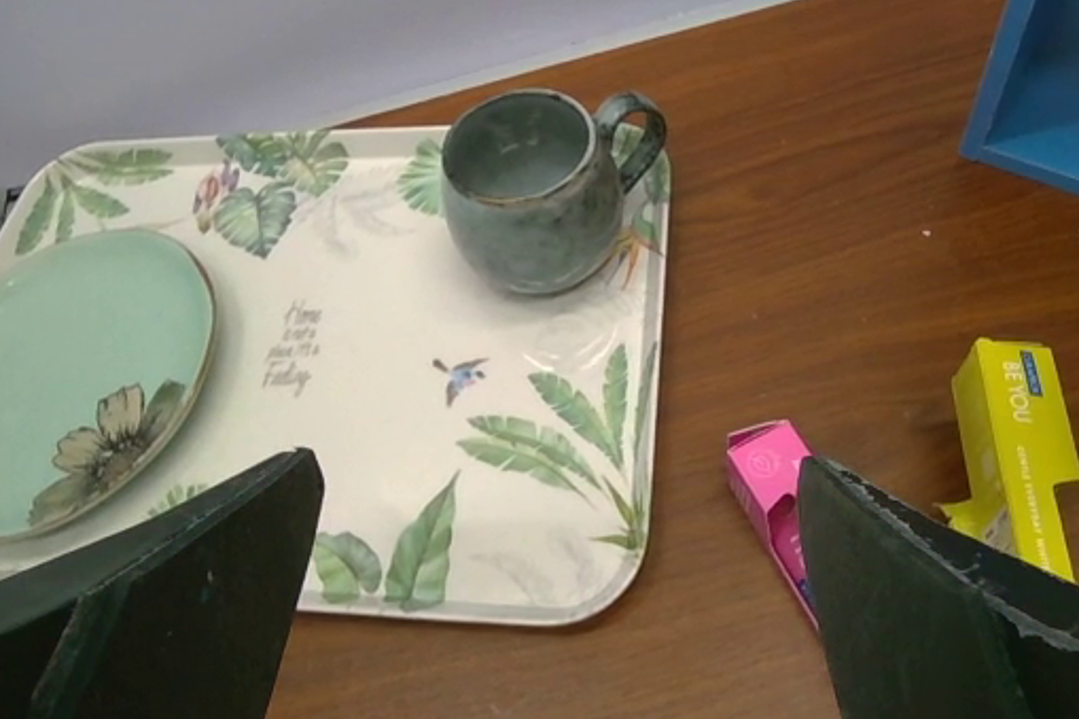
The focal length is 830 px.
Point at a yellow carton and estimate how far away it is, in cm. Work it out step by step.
Position in the image: (1007, 395)
Edges: (964, 456), (1078, 463)
Apparent size = sqrt((1078 - 964)^2 + (463 - 456)^2) = 114 px
Actual size: about 4.5 cm
Depth = focal length * actual size / apparent size = 830 * 4.5 / 114 = 32.8 cm
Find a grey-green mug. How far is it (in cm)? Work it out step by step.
Position in the image: (556, 232)
Edges: (550, 294), (555, 92)
Apparent size = sqrt((555 - 550)^2 + (294 - 92)^2) = 202 px
Actual size: about 10.6 cm
Depth = focal length * actual size / apparent size = 830 * 10.6 / 202 = 43.6 cm
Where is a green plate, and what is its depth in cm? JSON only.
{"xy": [62, 376], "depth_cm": 48.0}
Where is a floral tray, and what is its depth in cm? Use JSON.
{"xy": [475, 418], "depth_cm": 43.8}
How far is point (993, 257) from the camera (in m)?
0.451
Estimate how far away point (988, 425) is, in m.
0.332
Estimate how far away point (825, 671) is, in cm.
35.8
